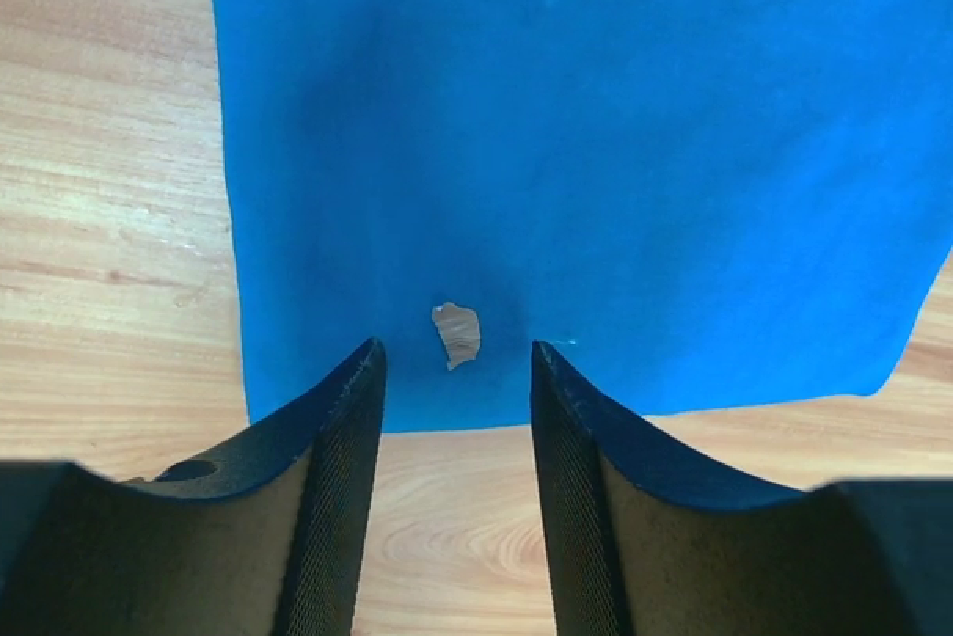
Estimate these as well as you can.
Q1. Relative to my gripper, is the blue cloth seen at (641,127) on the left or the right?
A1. It's right for the blue cloth seen at (641,127).

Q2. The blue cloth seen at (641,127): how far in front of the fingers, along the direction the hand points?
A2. Around 3.8 cm forward.

